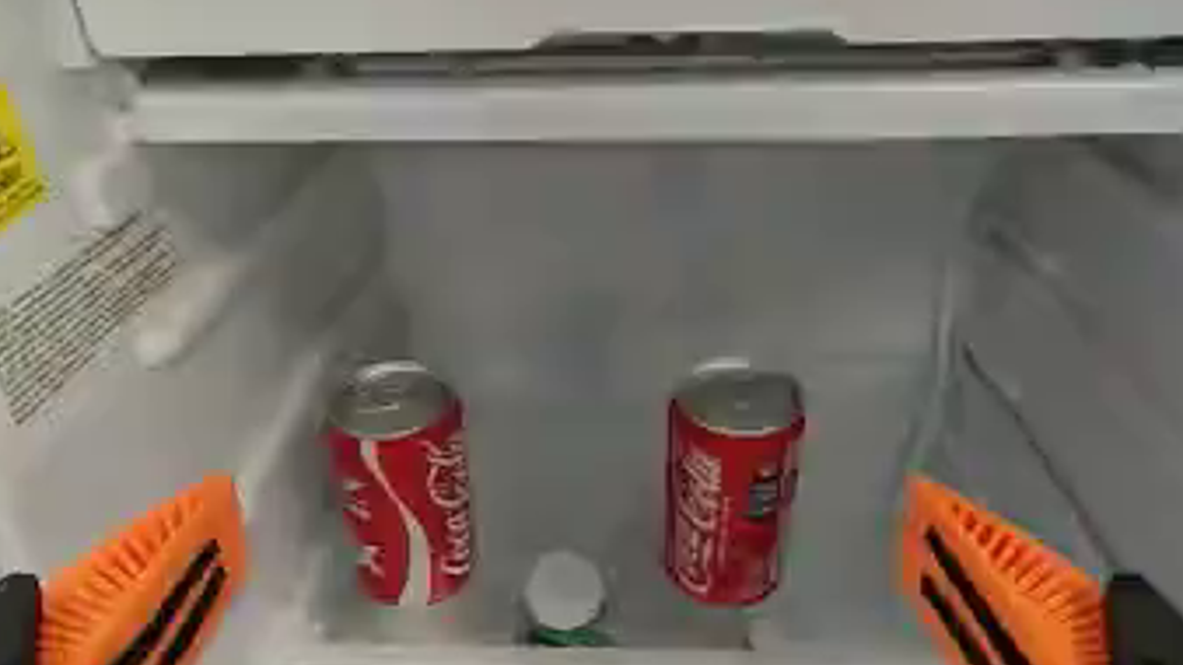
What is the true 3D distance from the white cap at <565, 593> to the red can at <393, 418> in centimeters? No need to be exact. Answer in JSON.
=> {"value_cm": 15}
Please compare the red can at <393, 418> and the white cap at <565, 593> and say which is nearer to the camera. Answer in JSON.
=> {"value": "red can"}
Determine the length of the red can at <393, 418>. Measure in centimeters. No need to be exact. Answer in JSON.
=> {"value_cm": 11}
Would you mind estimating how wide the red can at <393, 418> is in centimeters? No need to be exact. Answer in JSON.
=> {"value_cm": 5}
